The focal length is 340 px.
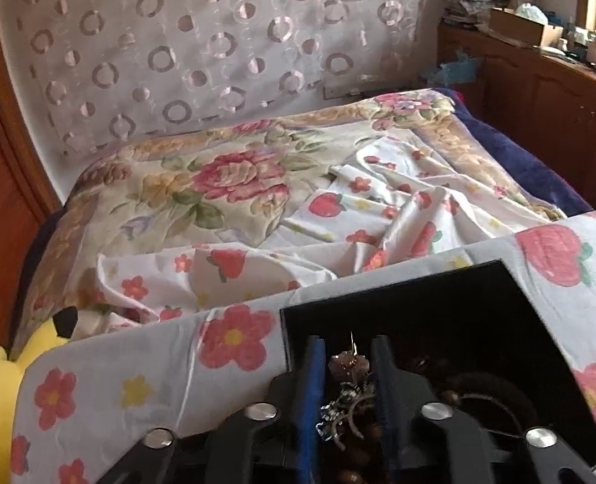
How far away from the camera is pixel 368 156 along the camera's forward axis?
0.903 meters

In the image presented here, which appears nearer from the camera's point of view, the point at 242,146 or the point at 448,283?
the point at 448,283

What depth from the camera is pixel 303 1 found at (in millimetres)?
1477

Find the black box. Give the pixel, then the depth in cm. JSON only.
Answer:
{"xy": [488, 319], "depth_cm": 17.4}

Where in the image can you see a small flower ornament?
(349, 365)

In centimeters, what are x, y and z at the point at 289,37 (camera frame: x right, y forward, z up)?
(-8.3, 159.9, 109.5)

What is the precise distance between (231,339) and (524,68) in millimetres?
1675

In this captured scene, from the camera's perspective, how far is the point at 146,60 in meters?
1.483

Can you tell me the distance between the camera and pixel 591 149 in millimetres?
949

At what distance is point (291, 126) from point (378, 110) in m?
0.308

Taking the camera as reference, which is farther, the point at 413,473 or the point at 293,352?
the point at 293,352

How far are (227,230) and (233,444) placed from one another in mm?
699

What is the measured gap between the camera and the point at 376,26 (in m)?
1.600

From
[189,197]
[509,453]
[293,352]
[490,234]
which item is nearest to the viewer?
[509,453]

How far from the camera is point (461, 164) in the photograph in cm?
81.7

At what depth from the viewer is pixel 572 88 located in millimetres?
951

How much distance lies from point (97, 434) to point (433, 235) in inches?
20.90

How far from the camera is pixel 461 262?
243 millimetres

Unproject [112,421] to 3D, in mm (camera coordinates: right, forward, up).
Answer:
(-134, 188, -119)
